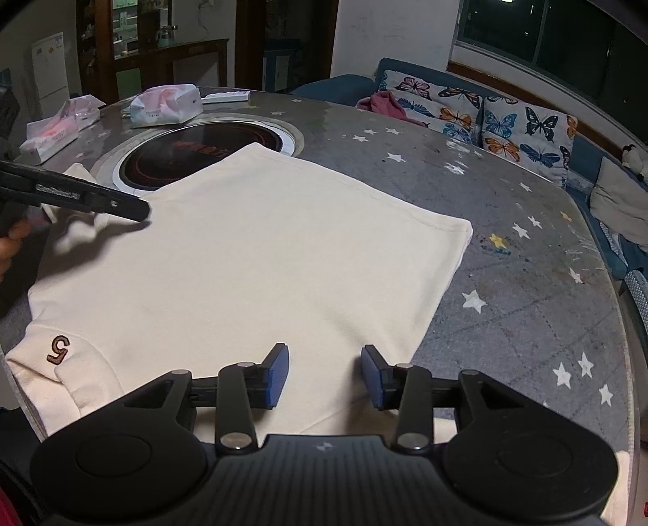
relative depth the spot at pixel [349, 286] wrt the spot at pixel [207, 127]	-22.8 centimetres
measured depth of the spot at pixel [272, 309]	18.9 centimetres
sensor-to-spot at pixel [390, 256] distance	23.2 centimetres
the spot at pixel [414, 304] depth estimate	20.0 centimetres
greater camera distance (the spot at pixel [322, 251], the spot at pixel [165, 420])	the spot at pixel [322, 251]
